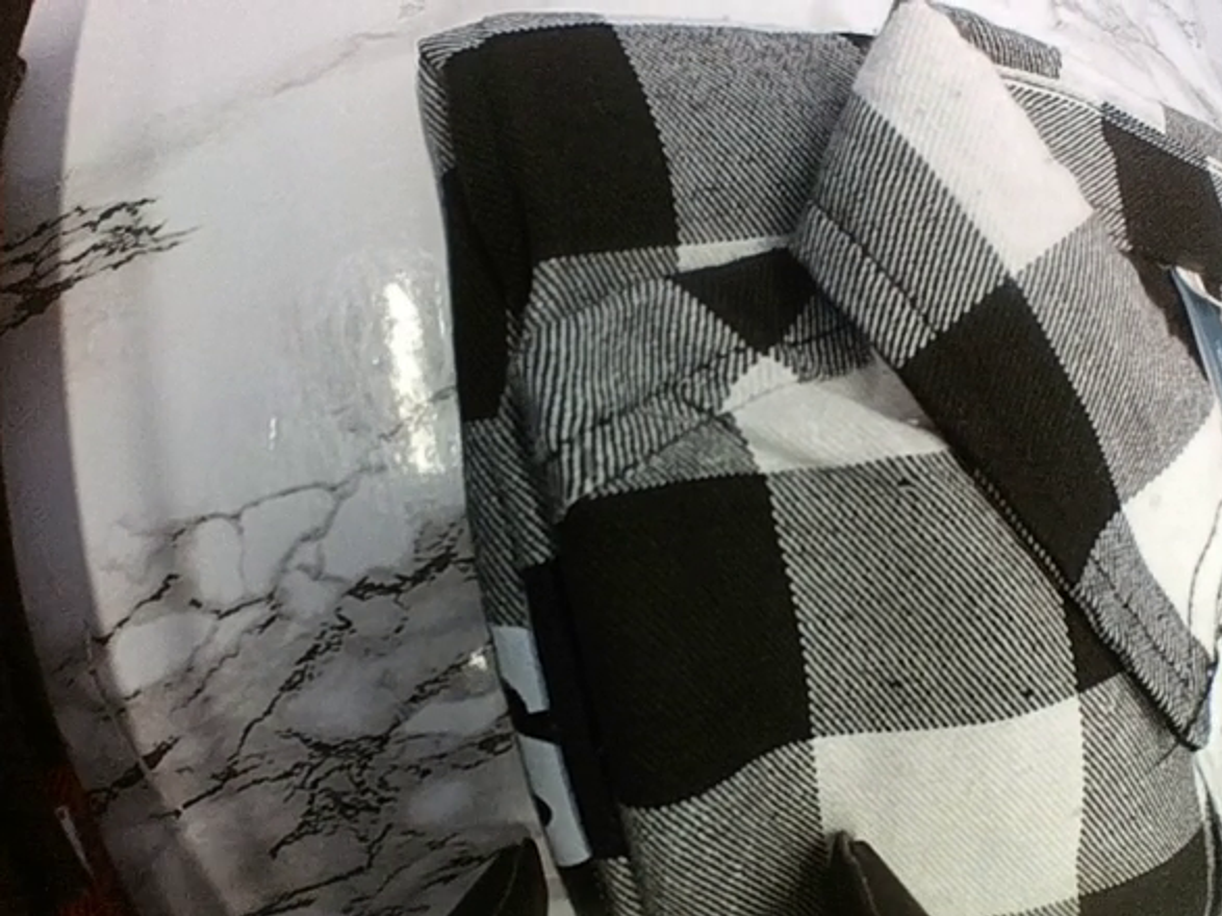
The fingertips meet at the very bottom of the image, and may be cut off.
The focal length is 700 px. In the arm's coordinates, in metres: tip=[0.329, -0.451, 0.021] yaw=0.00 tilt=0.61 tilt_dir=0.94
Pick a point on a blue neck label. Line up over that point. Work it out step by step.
Blue neck label: pixel (1214, 342)
Spot straight below the gripper: (686, 879)
Offset right in the image ~ 0.085 m
Offset up in the image ~ 0.081 m
Image right, in the arm's axes = (cos(yaw), sin(yaw)) = (cos(0.00), sin(0.00)) = (1.000, 0.000)
Image up, in the arm's axes = (-sin(yaw), cos(yaw)) = (0.000, 1.000)
Move = offset right * image right + offset up * image up = 0.085 * (1.000, 0.000) + 0.081 * (0.000, 1.000) = (0.085, 0.081) m
New position = tip + move = (0.329, -0.451) + (0.085, 0.081) = (0.414, -0.370) m
Distance to move = sqrt(0.085**2 + 0.081**2) = 0.117 m
Lined up before moving (within 0.02 m)? 0.117 >= 0.02, so no
